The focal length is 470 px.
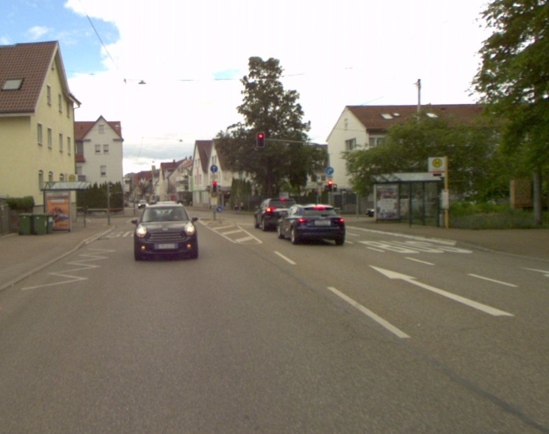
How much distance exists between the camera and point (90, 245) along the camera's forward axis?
18206 millimetres

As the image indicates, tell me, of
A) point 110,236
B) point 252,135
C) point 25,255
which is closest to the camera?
point 25,255

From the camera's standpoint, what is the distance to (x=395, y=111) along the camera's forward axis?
63.1m

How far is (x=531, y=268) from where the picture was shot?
1400cm

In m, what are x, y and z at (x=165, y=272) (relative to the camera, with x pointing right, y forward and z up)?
(-2.82, 11.58, -1.41)

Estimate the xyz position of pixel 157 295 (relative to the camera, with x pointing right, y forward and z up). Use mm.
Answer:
(-2268, 8642, -1491)

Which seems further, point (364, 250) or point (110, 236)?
point (110, 236)

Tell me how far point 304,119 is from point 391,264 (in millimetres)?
44910

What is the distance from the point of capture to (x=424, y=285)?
10739 mm

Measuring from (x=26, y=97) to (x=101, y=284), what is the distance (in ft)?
69.4

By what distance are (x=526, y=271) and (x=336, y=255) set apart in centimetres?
491

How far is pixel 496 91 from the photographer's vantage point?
2098 centimetres

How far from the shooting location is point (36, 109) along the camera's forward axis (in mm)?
24768

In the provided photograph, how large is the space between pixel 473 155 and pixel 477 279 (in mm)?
20588

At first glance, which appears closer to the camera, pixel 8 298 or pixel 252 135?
pixel 8 298

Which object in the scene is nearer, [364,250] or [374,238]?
[364,250]

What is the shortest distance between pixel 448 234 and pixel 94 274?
1803 centimetres

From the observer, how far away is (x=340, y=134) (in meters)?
65.0

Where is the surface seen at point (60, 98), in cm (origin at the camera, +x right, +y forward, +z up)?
(-1545, 3098, 853)

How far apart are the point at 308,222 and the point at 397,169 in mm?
19246

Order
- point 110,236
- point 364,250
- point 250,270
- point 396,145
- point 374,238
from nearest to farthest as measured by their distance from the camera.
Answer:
1. point 250,270
2. point 364,250
3. point 110,236
4. point 374,238
5. point 396,145

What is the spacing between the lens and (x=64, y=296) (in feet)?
26.7

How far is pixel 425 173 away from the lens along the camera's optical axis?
28459mm
